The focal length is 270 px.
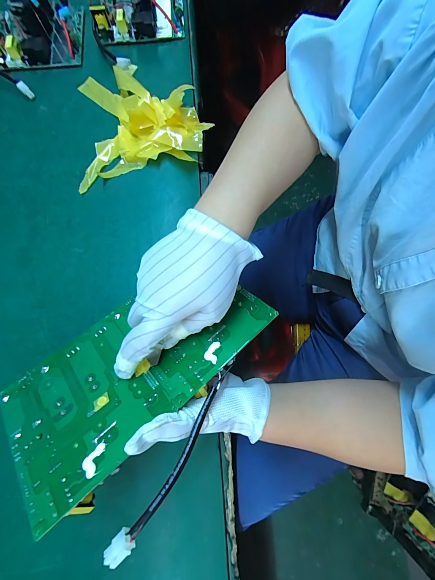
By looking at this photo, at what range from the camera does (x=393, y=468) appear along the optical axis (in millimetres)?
254

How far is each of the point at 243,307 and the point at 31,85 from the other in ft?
1.565

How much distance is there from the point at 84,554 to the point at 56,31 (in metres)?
0.727

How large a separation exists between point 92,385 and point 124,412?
45 millimetres

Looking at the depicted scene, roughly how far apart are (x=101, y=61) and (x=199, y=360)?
0.482 m

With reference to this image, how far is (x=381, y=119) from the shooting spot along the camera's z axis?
215mm

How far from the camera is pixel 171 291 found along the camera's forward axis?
0.211 metres

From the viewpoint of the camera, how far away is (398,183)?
21.9cm

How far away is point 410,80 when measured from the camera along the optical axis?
18.4 centimetres

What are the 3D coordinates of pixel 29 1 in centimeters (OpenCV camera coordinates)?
(-26.5, -40.8, 40.3)

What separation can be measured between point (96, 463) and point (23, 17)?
59.1cm

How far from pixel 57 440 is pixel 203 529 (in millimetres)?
185

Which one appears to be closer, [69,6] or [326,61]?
[326,61]

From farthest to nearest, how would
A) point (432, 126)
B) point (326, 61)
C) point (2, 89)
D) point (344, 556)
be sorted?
point (344, 556)
point (2, 89)
point (326, 61)
point (432, 126)

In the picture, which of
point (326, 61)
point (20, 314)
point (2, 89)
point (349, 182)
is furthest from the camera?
point (2, 89)

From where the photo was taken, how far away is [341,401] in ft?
0.914

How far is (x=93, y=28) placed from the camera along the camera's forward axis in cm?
43.4

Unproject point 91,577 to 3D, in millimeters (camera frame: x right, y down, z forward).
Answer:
(-129, 298, 279)

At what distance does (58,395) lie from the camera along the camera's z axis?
0.251m

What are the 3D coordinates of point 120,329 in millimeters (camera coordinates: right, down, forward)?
(-100, 42, 286)

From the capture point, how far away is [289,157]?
0.261 meters

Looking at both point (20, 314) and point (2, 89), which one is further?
point (2, 89)

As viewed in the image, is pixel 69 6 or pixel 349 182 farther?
pixel 69 6
